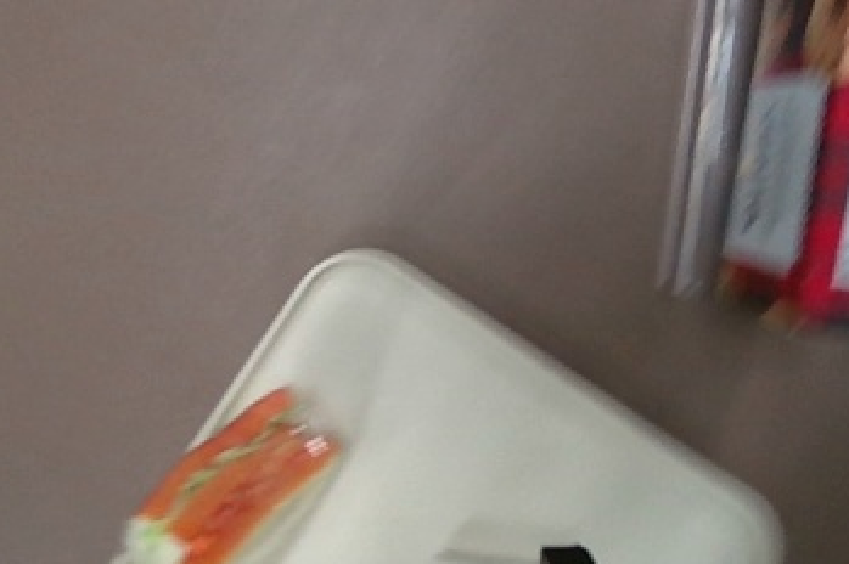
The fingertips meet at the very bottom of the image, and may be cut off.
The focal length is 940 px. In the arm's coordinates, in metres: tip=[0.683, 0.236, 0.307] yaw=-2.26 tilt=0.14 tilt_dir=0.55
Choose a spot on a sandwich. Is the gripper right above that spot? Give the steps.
Sandwich: pixel (232, 509)
Going straight down, the gripper lands at: (397, 290)
Offset right in the picture: about -0.066 m
Offset up in the picture: about -0.083 m
Picture right, in the arm's axes = (cos(yaw), sin(yaw)) = (cos(-2.26), sin(-2.26)) = (-0.636, -0.772)
Picture up, in the arm's axes = (-sin(yaw), cos(yaw)) = (0.772, -0.636)
Move = offset right * picture right + offset up * picture up = -0.066 * (-0.636, -0.772) + (-0.083) * (0.772, -0.636) = (-0.022, 0.104) m
Goal = tip + move = (0.683, 0.236) + (-0.022, 0.104) = (0.661, 0.340) m
Length of the move = sqrt((-0.022)^2 + 0.104^2) = 0.106 m
Lined up (within 0.02 m)? 0.106 >= 0.02, so no
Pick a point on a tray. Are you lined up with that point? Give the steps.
Tray: pixel (519, 429)
Going straight down, the gripper lands at: (397, 290)
Offset right in the picture: about 0.058 m
Offset up in the picture: about -0.069 m
Picture right, in the arm's axes = (cos(yaw), sin(yaw)) = (cos(-2.26), sin(-2.26)) = (-0.636, -0.772)
Picture up, in the arm's axes = (-sin(yaw), cos(yaw)) = (0.772, -0.636)
Move = offset right * picture right + offset up * picture up = 0.058 * (-0.636, -0.772) + (-0.069) * (0.772, -0.636) = (-0.090, -0.001) m
Goal = tip + move = (0.683, 0.236) + (-0.090, -0.001) = (0.593, 0.235) m
Length of the move = sqrt((-0.090)^2 + (-0.001)^2) = 0.090 m
Lined up (within 0.02 m)? 0.090 >= 0.02, so no
